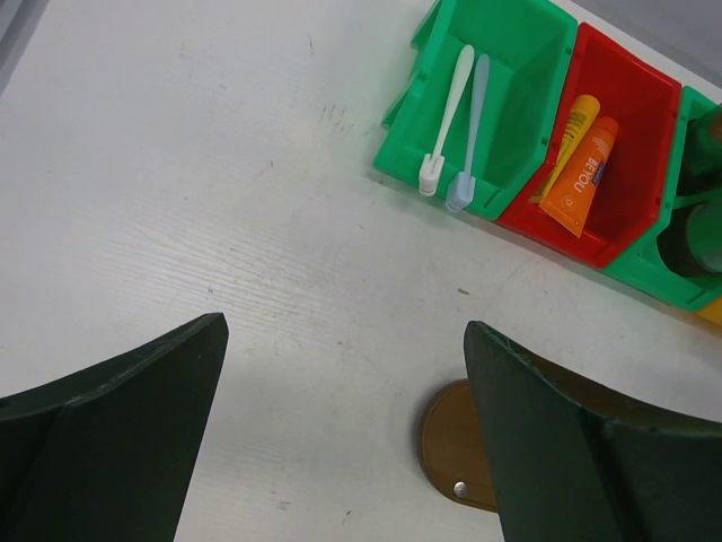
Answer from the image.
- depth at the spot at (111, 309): 13 inches
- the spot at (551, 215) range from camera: 15 inches
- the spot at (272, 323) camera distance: 14 inches
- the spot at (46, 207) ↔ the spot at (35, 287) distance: 2 inches
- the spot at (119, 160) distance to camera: 13 inches
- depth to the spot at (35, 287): 12 inches
